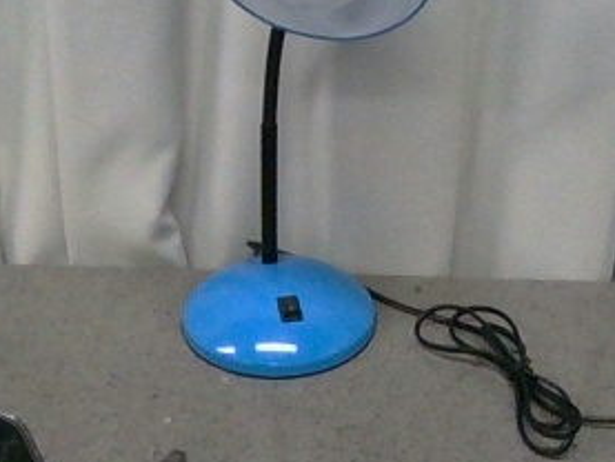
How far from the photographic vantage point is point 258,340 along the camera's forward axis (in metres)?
0.598

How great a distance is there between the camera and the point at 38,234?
72.6 cm

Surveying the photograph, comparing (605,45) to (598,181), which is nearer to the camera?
(605,45)

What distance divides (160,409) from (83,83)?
0.244 meters

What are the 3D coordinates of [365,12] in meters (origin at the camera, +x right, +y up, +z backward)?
(0.030, 0.114, -0.469)

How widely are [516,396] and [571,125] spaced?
214mm

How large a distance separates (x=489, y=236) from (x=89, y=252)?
1.058ft

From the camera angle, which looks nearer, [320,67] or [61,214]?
[320,67]

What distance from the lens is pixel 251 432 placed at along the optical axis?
0.542 m

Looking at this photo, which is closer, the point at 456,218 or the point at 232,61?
the point at 232,61

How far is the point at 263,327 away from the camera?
60.5 cm

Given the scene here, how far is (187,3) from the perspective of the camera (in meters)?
0.641

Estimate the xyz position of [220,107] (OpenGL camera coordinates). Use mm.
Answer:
(-64, 91, -665)

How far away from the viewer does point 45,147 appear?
0.698m

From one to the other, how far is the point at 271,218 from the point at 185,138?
0.098m

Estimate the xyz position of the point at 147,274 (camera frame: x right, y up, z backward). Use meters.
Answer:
(-0.129, -0.035, -0.716)

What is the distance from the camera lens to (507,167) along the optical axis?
67.9 centimetres

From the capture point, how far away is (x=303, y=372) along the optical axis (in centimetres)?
59.2

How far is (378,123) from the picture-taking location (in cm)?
66.0

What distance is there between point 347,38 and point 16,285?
0.368 meters

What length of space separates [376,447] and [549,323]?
19.4 cm
